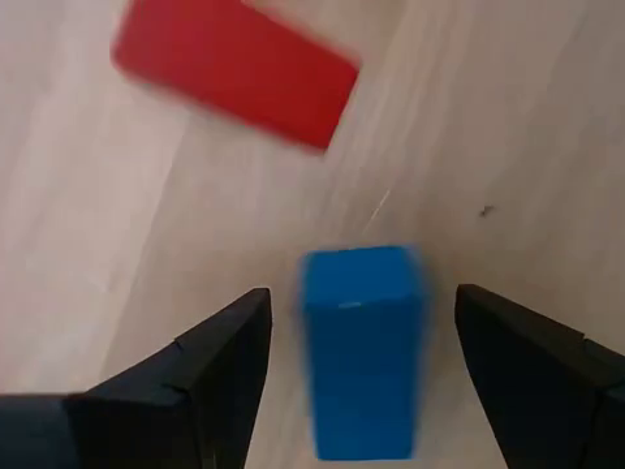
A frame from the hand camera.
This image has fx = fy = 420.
1. between the red block at <237, 68> and pixel <44, 413> which is further from camera
the red block at <237, 68>
2. If you measured straight from the blue block at <360, 351> to the red block at <237, 68> with a ruler, what would you get, in centimetres? Round it. Say it as you would aloud.
eight centimetres
3. Roughly how much farther back than the blue block at <360, 351> is pixel <324, 189>, in centimetres? Round it. Say it as you would aloud.
two centimetres
4. Between pixel <324, 189> and pixel <504, 61>, how far is it, in centimetres? Round it. Say it as you would aloud.
six centimetres
5. I need to know: is pixel <357, 278> over 16 centimetres from the camera? True or false?
false
6. Kindly provide the distance between pixel <110, 347> and pixel <44, 413>. Report lengths in centimetres. Round it. Say it as you would aloud.
eleven centimetres
